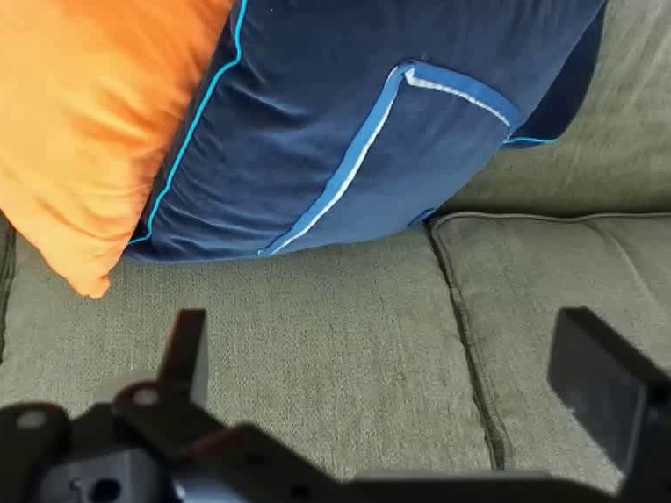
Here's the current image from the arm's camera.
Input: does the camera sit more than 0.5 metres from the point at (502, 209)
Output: Yes
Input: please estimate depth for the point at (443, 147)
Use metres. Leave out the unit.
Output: 0.593
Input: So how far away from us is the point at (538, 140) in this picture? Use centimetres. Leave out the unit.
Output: 82.5
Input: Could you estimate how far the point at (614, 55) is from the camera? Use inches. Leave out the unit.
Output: 36.8
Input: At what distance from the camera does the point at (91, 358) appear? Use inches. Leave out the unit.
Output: 27.3
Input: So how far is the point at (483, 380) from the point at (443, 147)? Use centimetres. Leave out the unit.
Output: 36.3
